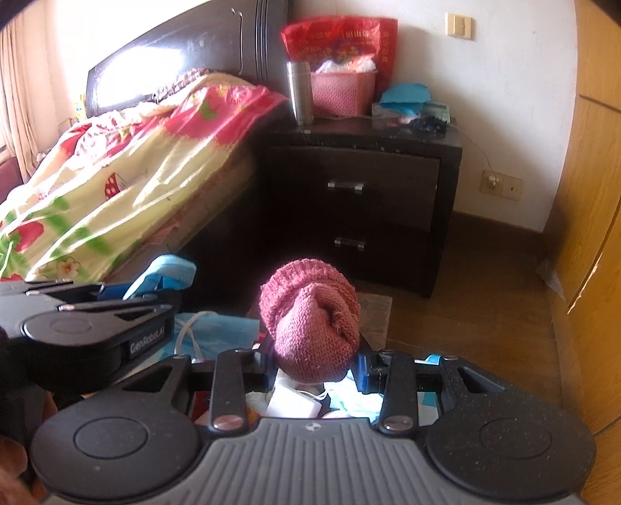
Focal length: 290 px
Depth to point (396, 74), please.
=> 0.794 meters
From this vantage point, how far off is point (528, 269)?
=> 0.914 meters
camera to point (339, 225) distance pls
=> 0.812 meters
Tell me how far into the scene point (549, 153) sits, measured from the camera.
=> 0.708 meters
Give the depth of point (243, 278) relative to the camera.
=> 0.872 meters
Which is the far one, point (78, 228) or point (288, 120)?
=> point (288, 120)
